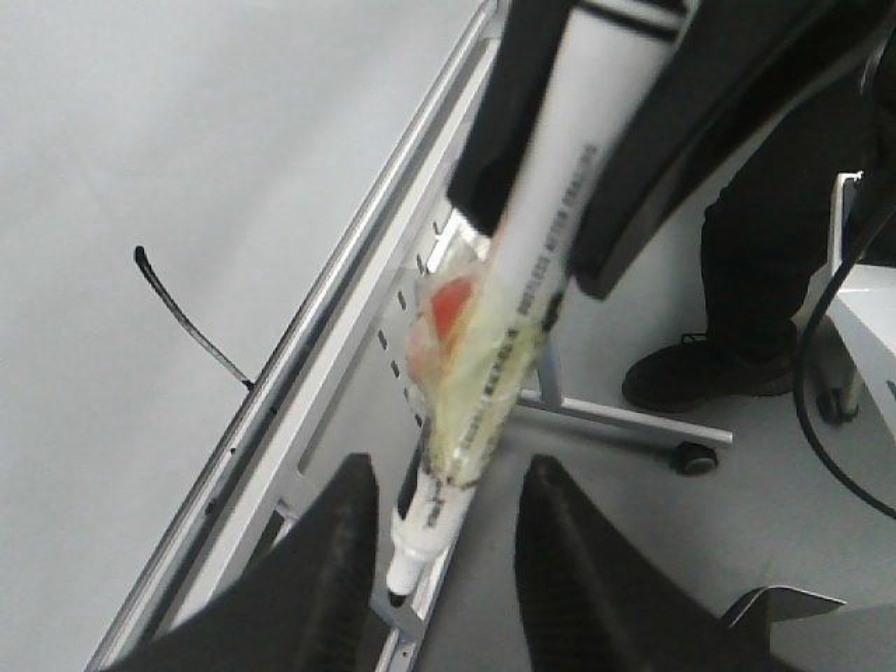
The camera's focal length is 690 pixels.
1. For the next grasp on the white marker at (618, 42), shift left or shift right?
Right
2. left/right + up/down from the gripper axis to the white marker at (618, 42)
Right: 24mm, up: 72mm
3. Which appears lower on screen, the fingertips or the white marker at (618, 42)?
The fingertips
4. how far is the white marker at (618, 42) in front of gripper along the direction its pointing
About 6mm
